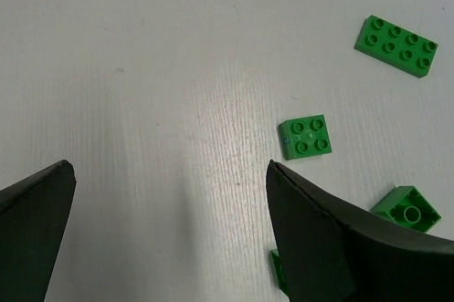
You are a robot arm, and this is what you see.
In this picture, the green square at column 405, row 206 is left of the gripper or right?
Right

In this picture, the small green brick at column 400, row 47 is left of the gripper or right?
Right

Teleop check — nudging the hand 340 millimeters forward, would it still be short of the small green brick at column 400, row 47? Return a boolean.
False

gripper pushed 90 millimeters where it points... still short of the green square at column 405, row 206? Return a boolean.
False

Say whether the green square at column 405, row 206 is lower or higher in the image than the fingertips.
Lower

